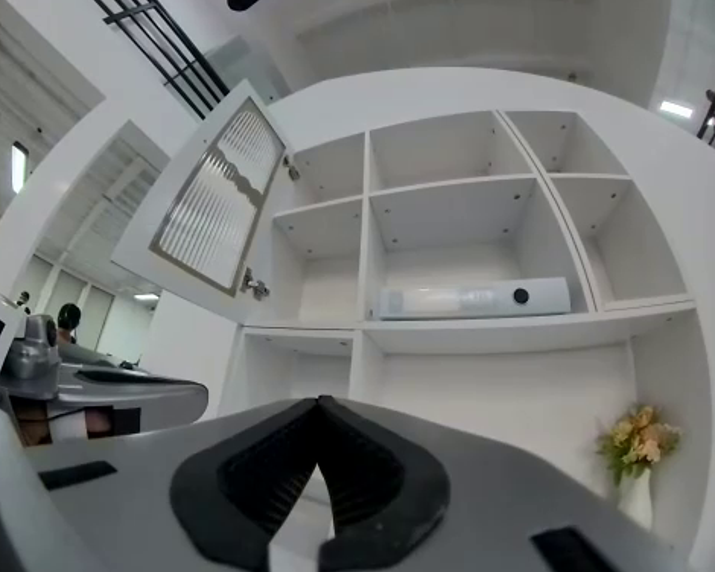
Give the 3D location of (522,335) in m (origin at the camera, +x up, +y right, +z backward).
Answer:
(-0.084, 0.290, -0.367)

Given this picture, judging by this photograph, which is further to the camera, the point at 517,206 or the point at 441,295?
the point at 517,206

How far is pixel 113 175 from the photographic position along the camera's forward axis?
3.962 feet

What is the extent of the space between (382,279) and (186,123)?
1.924 m

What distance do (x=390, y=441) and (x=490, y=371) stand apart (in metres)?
0.552

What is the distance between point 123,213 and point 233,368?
8.742ft

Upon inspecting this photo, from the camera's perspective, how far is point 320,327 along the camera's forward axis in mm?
413

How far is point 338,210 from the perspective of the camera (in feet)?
1.905

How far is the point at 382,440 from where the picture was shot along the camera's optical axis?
0.228 ft

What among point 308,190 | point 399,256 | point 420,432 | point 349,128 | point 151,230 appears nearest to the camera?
point 420,432

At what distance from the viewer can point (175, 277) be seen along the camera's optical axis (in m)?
0.325

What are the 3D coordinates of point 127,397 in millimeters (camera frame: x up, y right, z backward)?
(-59, -116, -76)

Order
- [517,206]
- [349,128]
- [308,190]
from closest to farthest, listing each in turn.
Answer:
[517,206]
[308,190]
[349,128]

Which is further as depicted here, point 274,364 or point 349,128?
point 349,128

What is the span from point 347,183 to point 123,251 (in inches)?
30.51

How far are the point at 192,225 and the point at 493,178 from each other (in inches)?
24.98

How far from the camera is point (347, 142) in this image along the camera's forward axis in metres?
0.700

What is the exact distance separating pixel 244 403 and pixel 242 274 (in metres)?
0.297

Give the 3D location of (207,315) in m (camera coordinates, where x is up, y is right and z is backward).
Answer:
(-0.128, -0.626, -0.839)

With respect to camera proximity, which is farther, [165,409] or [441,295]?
[441,295]

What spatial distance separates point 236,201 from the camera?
18.82 inches

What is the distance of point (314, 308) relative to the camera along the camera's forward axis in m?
0.723

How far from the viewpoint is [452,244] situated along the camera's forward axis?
0.669 metres
